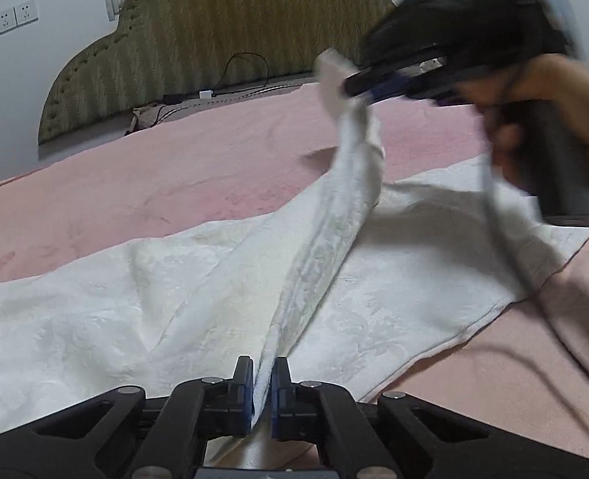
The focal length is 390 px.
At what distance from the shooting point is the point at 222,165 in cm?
45.9

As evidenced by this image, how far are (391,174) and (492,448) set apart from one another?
13.32 inches

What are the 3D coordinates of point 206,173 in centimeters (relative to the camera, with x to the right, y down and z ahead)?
(-10.2, -7.9, 44.1)

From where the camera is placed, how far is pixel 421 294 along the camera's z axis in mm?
204

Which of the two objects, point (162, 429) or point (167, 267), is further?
point (167, 267)

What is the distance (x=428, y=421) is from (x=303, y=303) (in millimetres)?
112

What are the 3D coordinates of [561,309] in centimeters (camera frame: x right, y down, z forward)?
(15.7, 3.6, 18.3)

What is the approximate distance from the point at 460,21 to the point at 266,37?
64.00 inches

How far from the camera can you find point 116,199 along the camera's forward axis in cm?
41.2

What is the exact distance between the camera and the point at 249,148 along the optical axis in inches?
20.07

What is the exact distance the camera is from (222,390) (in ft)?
0.331

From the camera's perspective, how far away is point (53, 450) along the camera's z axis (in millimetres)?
54

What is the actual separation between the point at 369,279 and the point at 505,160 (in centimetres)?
11.1

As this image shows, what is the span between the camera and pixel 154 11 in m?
1.294

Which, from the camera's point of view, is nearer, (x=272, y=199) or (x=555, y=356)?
(x=555, y=356)

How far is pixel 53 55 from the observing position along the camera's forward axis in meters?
1.177

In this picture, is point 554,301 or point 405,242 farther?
point 405,242
